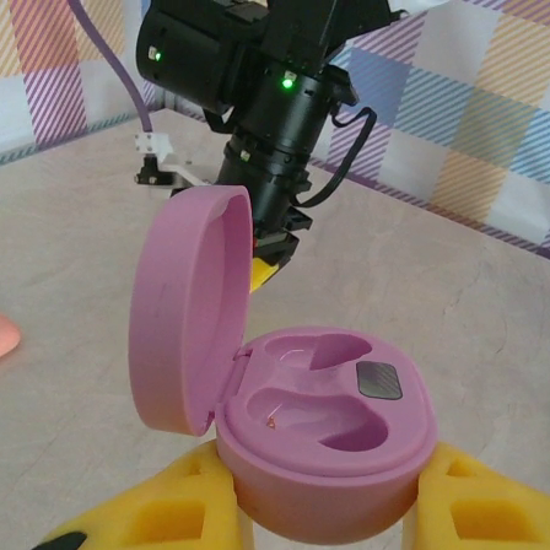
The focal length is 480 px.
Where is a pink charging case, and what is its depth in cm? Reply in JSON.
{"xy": [322, 410], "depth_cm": 8.8}
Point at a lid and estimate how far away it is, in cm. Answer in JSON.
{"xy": [177, 356], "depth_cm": 6.4}
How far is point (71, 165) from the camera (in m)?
0.585
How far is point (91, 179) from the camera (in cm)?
57.0
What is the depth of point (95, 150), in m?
0.624
